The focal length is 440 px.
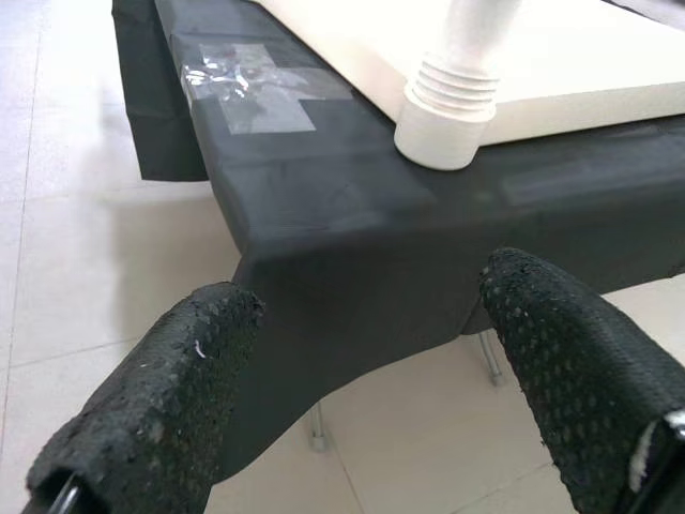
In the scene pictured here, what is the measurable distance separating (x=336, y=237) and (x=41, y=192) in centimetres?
125.6

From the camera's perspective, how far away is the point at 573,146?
1.120 ft

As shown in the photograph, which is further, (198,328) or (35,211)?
(35,211)

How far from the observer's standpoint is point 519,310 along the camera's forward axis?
0.087 metres

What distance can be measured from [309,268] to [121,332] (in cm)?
83.1

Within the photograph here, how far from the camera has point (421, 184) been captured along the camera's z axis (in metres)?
0.268

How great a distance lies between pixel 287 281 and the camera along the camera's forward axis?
8.90 inches

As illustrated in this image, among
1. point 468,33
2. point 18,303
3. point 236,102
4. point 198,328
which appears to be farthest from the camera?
point 18,303

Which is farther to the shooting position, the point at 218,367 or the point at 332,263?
the point at 332,263

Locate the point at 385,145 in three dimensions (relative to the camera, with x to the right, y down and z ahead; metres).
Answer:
(0.026, -0.077, 0.294)

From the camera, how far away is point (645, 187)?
316 mm

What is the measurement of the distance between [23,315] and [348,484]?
0.749 metres

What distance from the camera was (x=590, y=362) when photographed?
66 mm

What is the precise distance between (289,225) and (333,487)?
0.708 meters

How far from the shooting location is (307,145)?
0.285 meters

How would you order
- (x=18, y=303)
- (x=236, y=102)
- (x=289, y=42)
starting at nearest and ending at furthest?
(x=236, y=102) < (x=289, y=42) < (x=18, y=303)

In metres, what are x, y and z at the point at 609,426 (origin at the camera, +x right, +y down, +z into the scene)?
(0.037, 0.024, 0.062)

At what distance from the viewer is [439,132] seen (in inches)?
10.42

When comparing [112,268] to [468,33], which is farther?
[112,268]

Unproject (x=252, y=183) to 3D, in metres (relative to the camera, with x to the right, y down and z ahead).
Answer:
(-0.055, -0.043, 0.250)

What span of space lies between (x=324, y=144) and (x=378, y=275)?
0.327 ft

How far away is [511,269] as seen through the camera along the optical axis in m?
0.095

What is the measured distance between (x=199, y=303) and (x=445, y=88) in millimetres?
217
